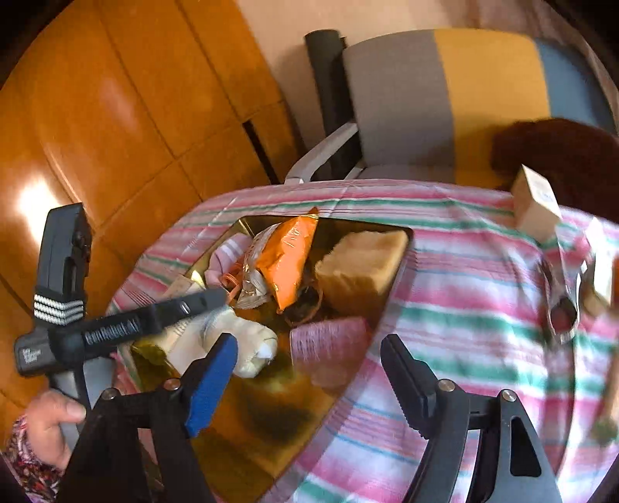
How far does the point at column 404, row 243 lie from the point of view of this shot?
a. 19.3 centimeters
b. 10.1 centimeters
a. 19.3 centimeters
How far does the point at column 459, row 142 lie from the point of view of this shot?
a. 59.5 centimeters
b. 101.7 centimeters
a. 59.5 centimeters
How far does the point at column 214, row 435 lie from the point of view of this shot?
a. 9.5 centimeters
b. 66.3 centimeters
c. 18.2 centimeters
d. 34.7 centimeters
c. 18.2 centimeters
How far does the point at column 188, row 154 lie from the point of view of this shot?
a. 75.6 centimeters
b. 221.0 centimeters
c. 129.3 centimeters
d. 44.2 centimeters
a. 75.6 centimeters
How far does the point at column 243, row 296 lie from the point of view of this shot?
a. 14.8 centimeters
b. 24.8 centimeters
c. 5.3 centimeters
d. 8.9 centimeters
b. 24.8 centimeters
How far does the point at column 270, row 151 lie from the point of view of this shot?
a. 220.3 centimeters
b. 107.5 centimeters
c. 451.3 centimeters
b. 107.5 centimeters
